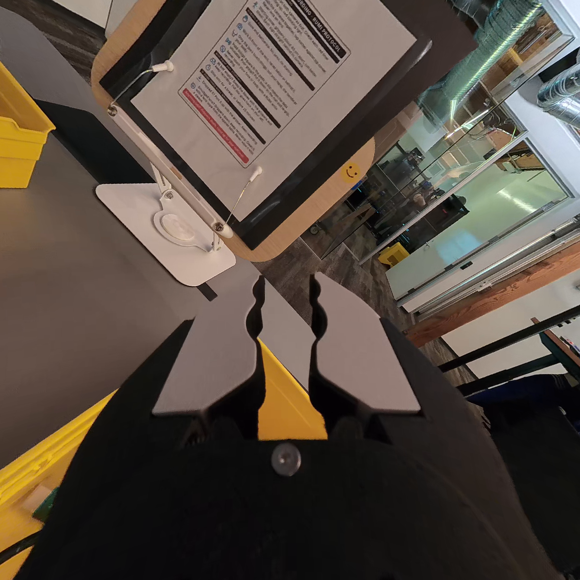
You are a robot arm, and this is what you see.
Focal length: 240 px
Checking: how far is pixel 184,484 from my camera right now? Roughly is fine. About 2in.
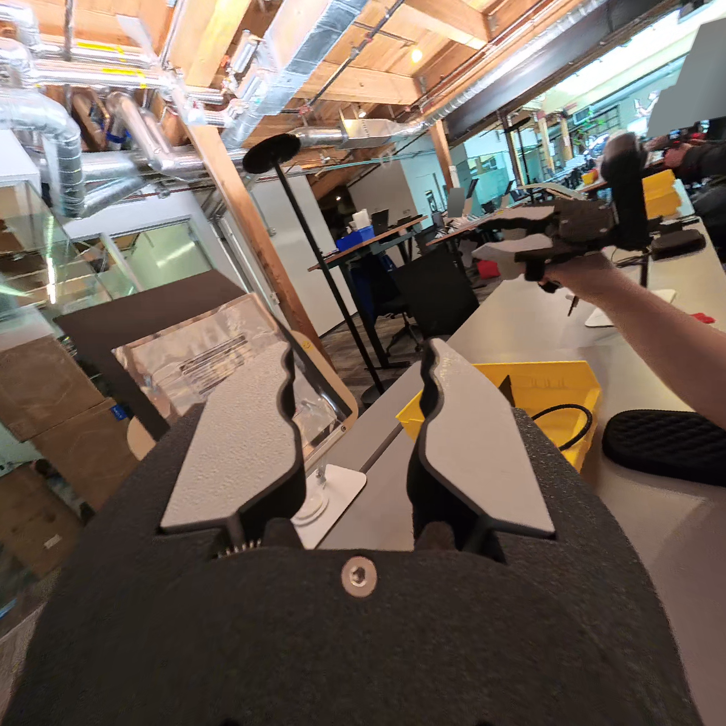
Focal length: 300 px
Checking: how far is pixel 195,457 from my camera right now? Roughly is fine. About 3in.
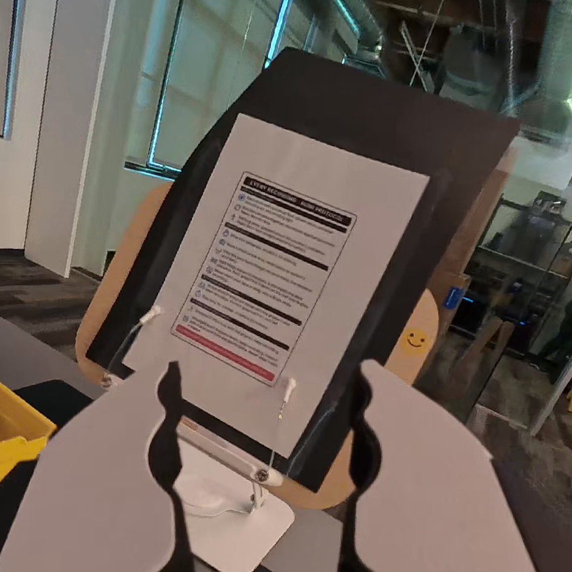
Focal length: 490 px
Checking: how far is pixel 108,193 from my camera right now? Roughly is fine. About 148in.
